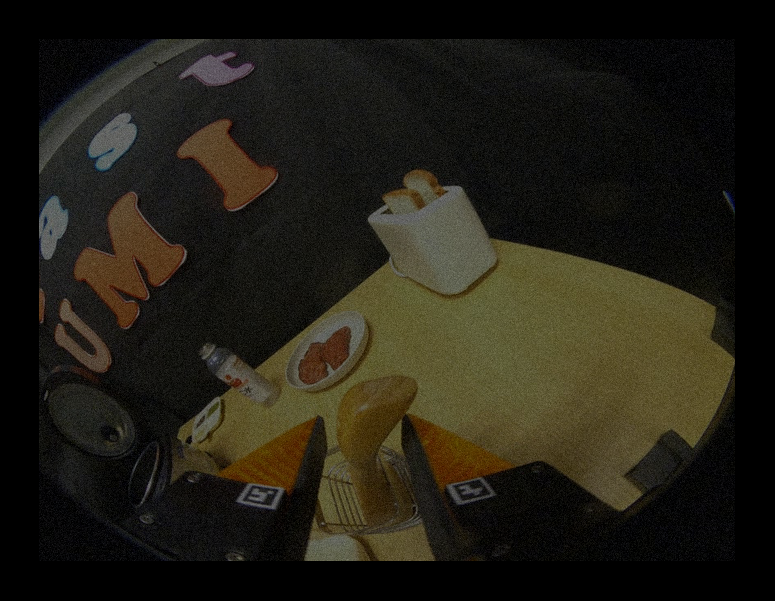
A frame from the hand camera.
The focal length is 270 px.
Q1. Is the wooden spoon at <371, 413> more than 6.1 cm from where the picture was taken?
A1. Yes.

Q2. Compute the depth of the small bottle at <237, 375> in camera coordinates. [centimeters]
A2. 42 cm.

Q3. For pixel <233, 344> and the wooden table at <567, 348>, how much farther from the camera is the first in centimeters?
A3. 43 cm.

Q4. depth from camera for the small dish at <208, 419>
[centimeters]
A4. 52 cm.

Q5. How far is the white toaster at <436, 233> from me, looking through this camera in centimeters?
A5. 34 cm.

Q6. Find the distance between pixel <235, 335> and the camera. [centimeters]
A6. 65 cm.

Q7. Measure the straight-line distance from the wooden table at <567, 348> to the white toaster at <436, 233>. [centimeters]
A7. 23 cm.

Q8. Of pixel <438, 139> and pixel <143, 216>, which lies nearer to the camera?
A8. Pixel <143, 216>.

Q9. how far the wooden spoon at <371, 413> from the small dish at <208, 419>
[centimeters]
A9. 71 cm.

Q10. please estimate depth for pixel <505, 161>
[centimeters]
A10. 57 cm.

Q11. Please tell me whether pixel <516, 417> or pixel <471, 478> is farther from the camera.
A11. Pixel <516, 417>.

